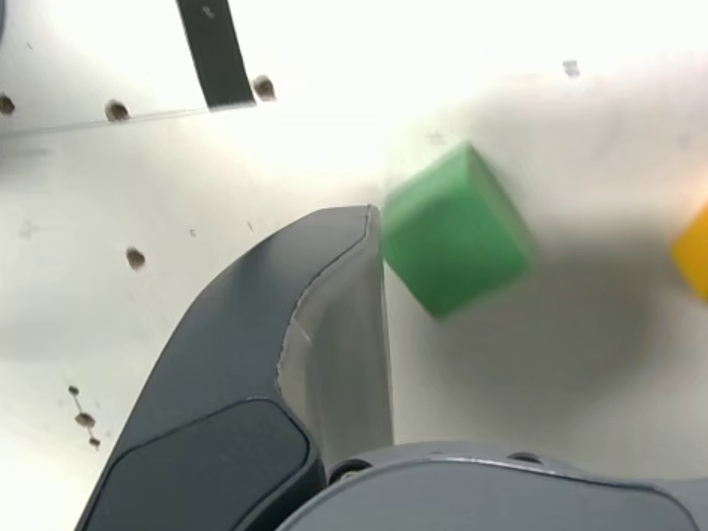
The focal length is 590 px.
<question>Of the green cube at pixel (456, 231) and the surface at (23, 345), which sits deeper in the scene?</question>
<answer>That would be the surface at (23, 345).</answer>
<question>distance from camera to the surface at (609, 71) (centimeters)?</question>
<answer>The camera is 19.7 centimeters from the surface at (609, 71).</answer>
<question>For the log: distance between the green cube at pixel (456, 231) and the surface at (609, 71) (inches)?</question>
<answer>I'd say 3.0 inches.</answer>
